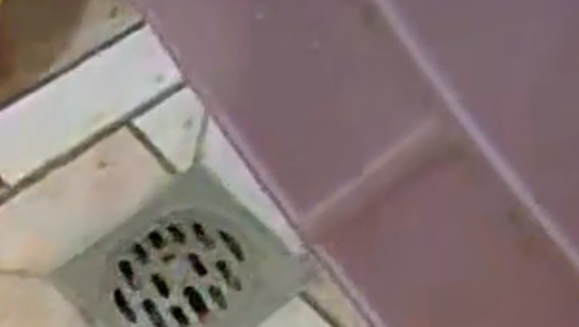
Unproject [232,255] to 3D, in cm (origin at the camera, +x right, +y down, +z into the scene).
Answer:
(-3.1, 5.0, 63.1)

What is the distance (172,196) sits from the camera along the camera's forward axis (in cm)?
67.2

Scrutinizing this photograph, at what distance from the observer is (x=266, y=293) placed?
0.613 m

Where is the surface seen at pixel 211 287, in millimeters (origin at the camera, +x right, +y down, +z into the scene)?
(-42, 67, 620)

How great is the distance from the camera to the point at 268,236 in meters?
0.633

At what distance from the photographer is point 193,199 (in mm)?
661

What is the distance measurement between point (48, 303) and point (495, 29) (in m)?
0.299

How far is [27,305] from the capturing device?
62.8 cm

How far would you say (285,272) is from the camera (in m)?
0.617

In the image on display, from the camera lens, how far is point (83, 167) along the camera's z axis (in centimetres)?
68.3

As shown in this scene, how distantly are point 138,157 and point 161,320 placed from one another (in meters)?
0.106

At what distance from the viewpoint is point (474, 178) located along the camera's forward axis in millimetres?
582

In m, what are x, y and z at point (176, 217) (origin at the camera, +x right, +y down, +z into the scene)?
(-0.064, 0.030, 0.655)

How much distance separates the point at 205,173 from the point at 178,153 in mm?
19

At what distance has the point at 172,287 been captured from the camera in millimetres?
635
